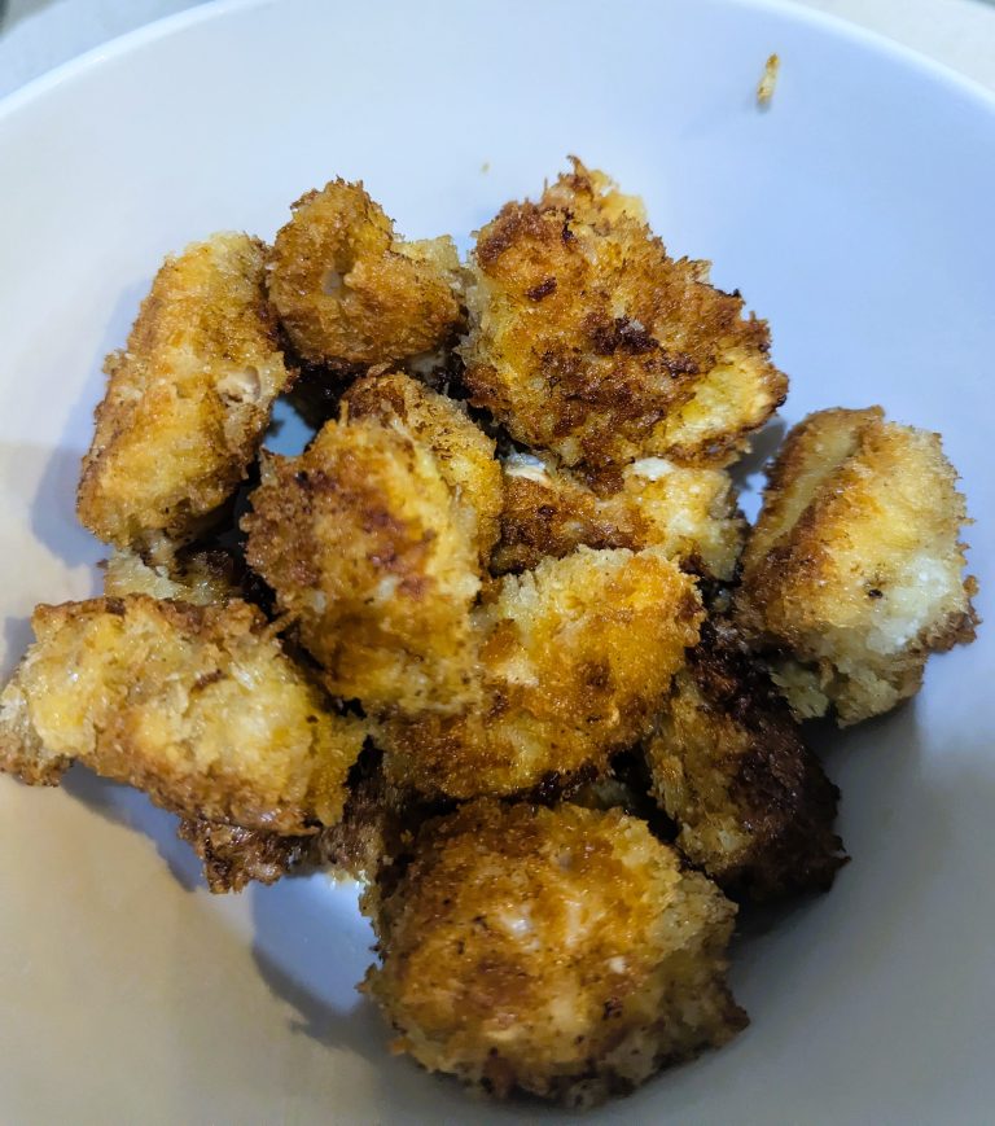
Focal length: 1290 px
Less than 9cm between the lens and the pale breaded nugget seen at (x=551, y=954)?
no

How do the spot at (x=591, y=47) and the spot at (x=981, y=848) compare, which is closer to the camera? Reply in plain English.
The spot at (x=981, y=848) is closer to the camera.

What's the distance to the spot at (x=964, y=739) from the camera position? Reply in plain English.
I'd estimate 16.0cm.

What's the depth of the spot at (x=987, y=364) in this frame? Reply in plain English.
It's 17.2cm away.

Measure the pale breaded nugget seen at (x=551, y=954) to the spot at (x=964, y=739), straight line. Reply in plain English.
Approximately 5.8cm.

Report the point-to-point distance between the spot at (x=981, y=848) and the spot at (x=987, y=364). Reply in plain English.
6.4cm

